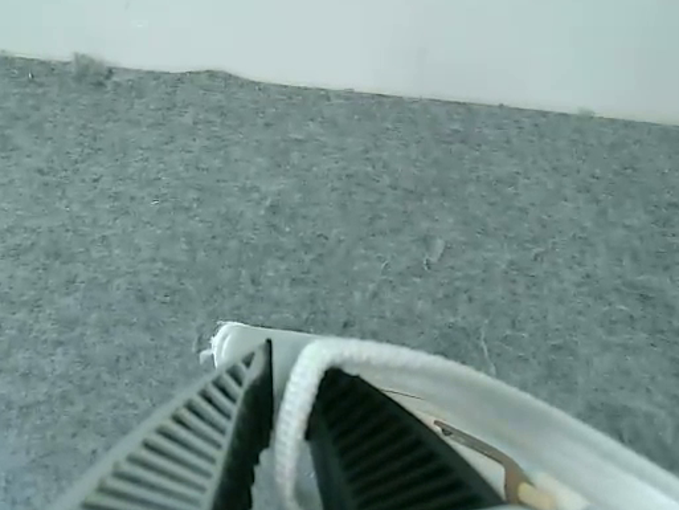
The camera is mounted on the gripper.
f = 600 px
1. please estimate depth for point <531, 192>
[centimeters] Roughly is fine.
37 cm
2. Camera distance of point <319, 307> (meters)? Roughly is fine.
0.32 m
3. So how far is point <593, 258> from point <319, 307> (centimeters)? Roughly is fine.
16 cm
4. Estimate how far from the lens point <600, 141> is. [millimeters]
405 mm
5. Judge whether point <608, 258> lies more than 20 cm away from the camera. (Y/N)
Y
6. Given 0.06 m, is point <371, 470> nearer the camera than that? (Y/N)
N
